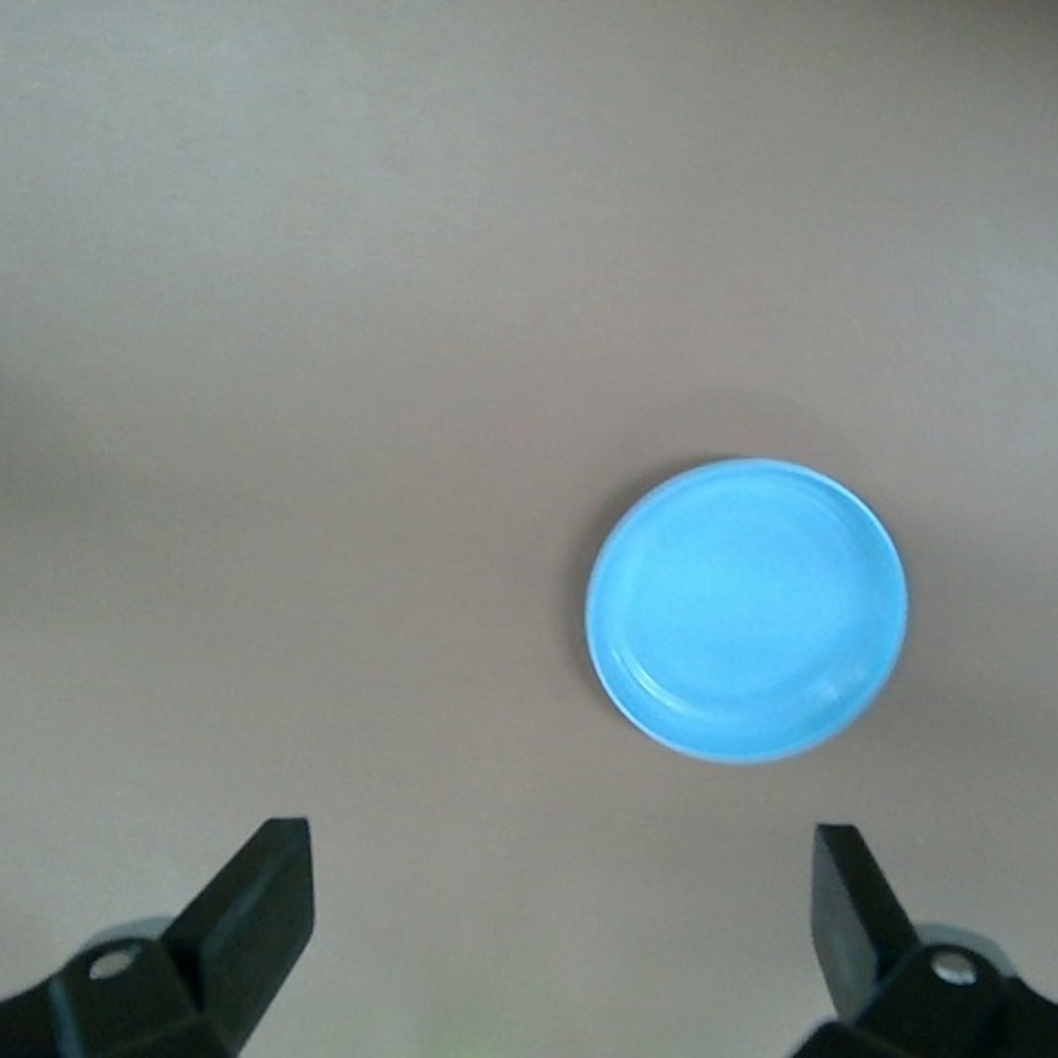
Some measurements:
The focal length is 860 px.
the plate width, estimated	20 cm
distance camera to the plate	54 cm
